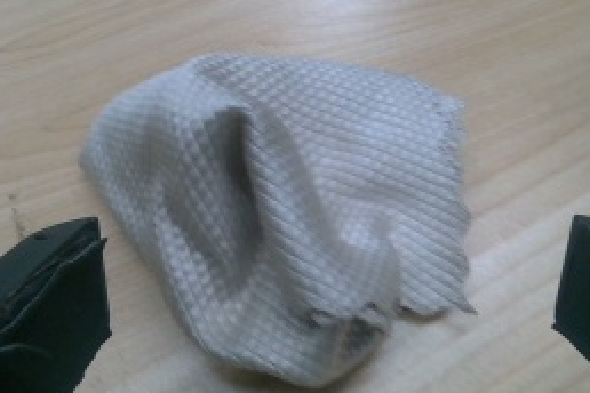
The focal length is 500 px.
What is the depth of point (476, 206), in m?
0.167
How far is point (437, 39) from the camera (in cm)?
21.0
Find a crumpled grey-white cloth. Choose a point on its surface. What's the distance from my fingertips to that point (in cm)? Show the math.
Where the fingertips would meet: pixel (319, 241), depth ≈ 11.4 cm
Crumpled grey-white cloth: pixel (296, 218), depth ≈ 11.9 cm
Forward = object depth − fingertip depth = 11.9 − 11.4 = 0.5 cm
Right of the fingertips ≈ -0.5 cm
Down from the fingertips ≈ -0.5 cm
Total distance = √(forward² + right² + down²) = √(0.5² + (-0.5)² + (-0.5)²) = 0.9 cm
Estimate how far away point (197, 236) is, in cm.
13.0
